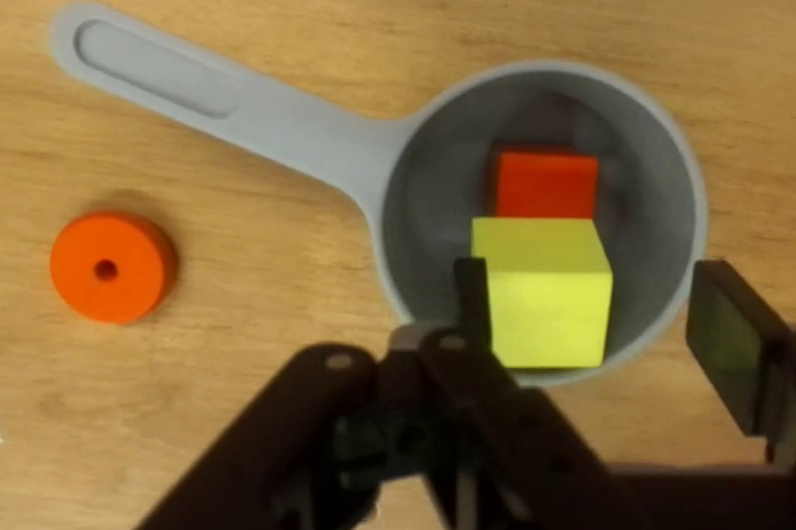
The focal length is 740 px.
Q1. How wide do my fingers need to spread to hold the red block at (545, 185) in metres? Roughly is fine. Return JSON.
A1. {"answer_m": 0.02}

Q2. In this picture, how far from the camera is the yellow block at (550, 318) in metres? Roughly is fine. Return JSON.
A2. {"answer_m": 0.19}

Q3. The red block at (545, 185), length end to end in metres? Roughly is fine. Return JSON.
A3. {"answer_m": 0.03}

